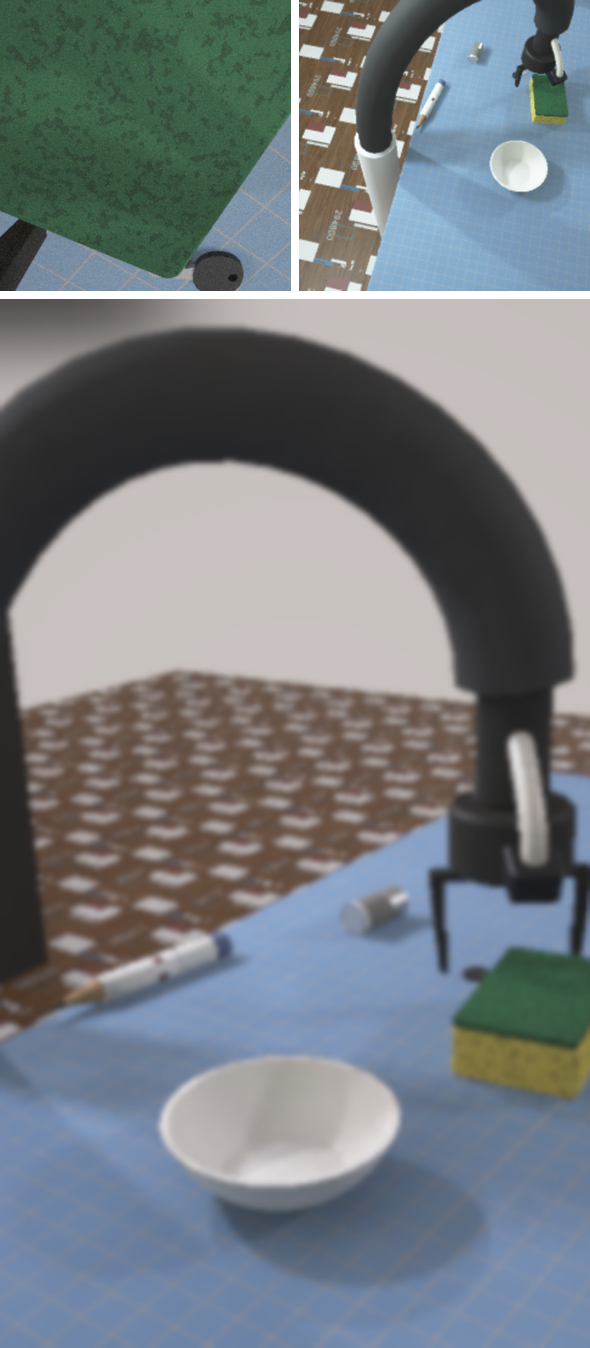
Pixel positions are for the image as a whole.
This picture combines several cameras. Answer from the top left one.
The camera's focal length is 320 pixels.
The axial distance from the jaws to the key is 21 mm.
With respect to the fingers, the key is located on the right.
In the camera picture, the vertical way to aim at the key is down.
